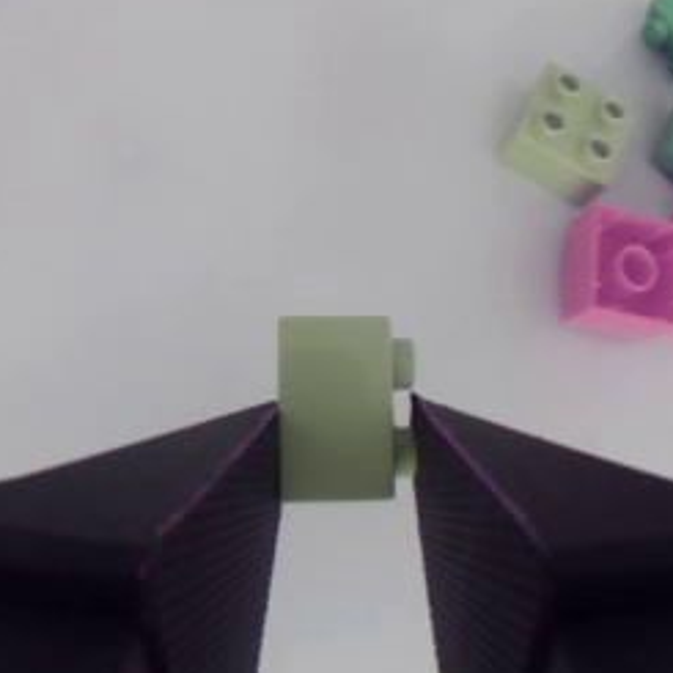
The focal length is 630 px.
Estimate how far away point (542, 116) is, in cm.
17.1
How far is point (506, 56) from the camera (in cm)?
20.4
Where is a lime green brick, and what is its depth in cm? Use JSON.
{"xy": [333, 407], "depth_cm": 9.8}
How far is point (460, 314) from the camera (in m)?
0.174
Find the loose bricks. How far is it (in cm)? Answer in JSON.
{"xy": [663, 265], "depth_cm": 16.8}
